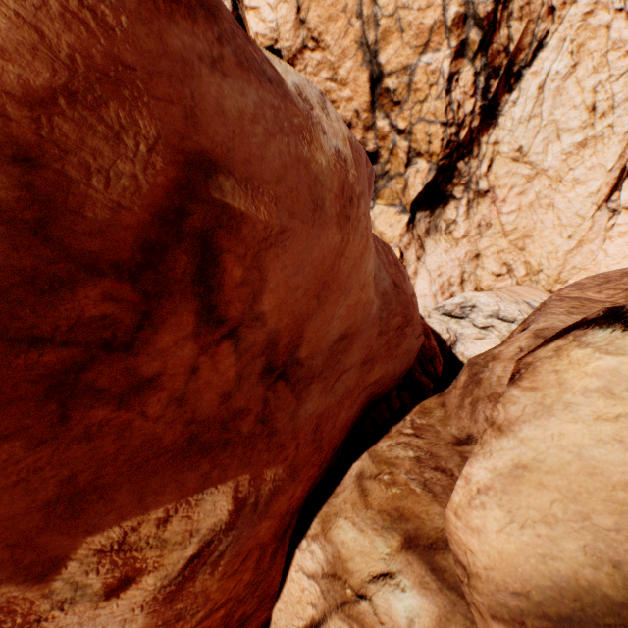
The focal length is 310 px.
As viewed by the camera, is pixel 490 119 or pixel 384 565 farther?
pixel 490 119

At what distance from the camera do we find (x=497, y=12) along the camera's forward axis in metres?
17.2

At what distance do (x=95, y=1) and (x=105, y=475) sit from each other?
3657 millimetres

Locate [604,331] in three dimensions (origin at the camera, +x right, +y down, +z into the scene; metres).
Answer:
(3.69, 0.22, 3.98)

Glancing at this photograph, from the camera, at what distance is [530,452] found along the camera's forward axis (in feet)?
11.3

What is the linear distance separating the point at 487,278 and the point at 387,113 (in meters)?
13.3

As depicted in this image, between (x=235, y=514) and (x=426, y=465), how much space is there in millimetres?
3690

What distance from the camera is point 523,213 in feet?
72.3

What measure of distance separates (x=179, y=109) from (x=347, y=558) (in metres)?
6.65

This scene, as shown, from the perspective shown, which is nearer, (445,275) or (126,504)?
(126,504)

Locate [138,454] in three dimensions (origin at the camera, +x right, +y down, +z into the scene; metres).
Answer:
(-1.78, 1.43, 3.19)

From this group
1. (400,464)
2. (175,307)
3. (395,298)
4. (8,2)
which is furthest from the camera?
(395,298)

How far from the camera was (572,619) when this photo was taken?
2.59m

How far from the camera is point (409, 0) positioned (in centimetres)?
1664

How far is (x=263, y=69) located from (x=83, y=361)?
116 inches

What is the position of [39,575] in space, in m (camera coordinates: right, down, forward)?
(-2.60, 2.48, 2.98)

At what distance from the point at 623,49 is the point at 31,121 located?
3032 cm

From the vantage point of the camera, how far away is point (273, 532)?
217 inches

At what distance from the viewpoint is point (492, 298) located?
66.0 ft

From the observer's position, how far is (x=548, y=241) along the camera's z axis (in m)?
22.2

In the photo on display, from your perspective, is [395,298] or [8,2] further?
[395,298]

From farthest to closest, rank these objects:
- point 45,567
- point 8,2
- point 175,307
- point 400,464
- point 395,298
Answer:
1. point 395,298
2. point 400,464
3. point 45,567
4. point 175,307
5. point 8,2

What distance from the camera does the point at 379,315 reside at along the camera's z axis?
670 cm
